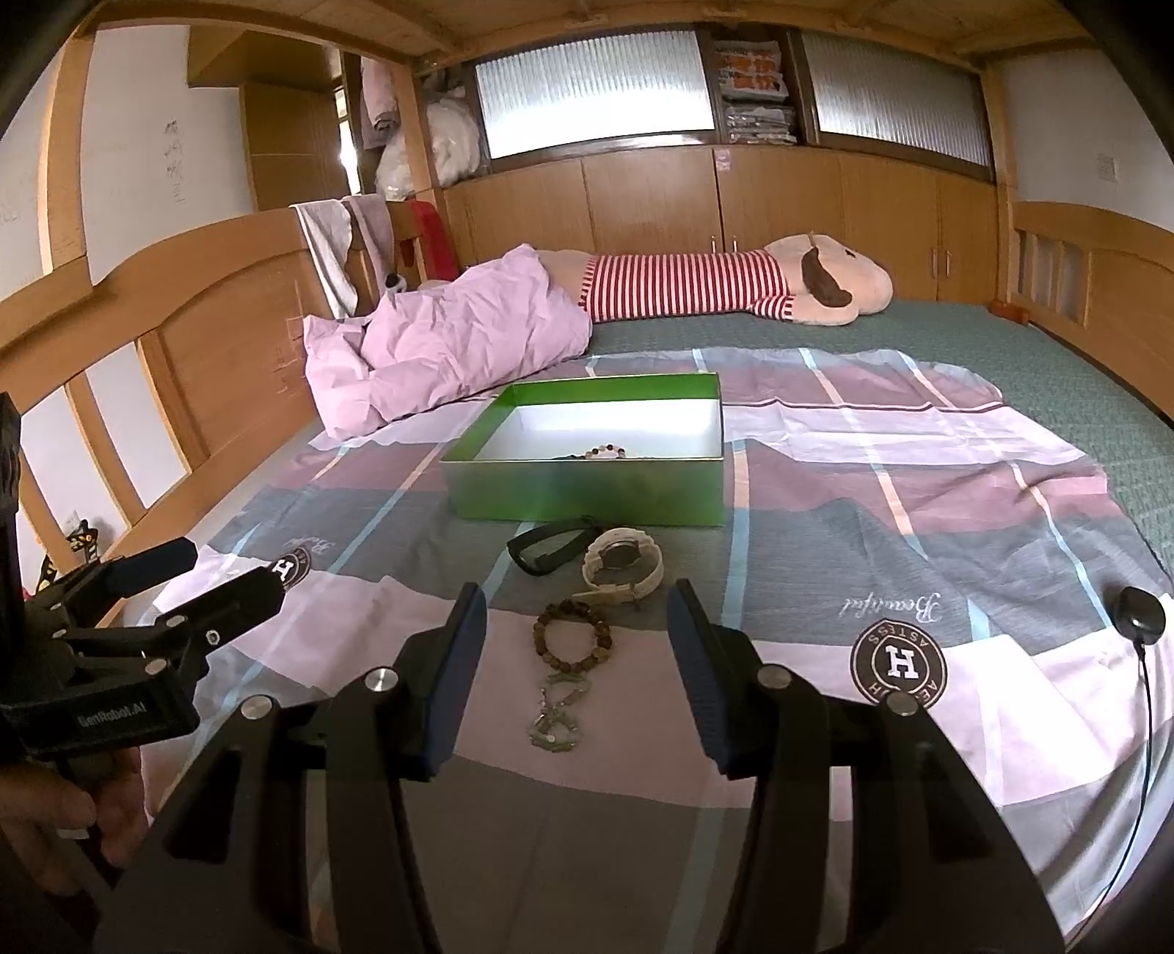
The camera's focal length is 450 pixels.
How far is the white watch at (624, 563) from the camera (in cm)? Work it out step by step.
Real span ≈ 6.3 cm
Opposite edges: (613, 603), (634, 529)
Apparent span = √((634 − 613)² + (603 − 529)²) = 77 px
Depth = focal length × real span ÷ apparent span = 450 × 6.3 ÷ 77 = 36.8 cm
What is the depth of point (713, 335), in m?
0.896
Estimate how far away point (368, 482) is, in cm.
57.5
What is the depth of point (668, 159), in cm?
104.1
